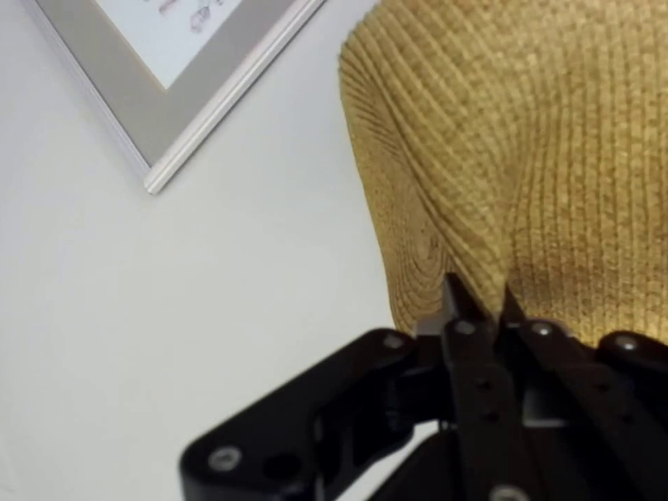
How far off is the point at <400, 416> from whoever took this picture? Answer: 122 mm
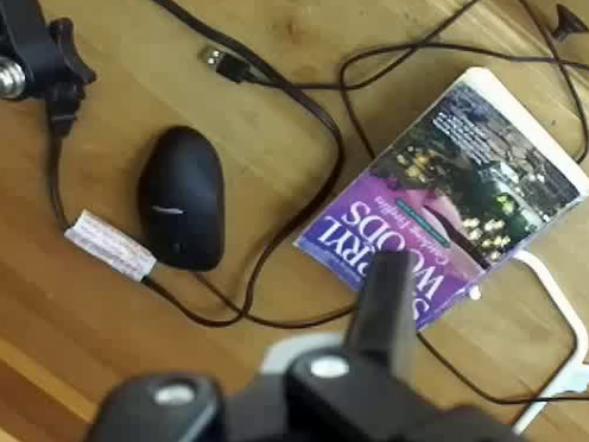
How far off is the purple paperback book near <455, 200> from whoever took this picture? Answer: 502 mm
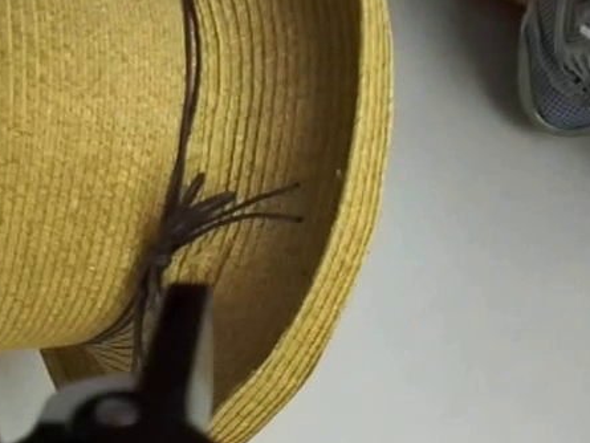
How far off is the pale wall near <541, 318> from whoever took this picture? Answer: 652 mm
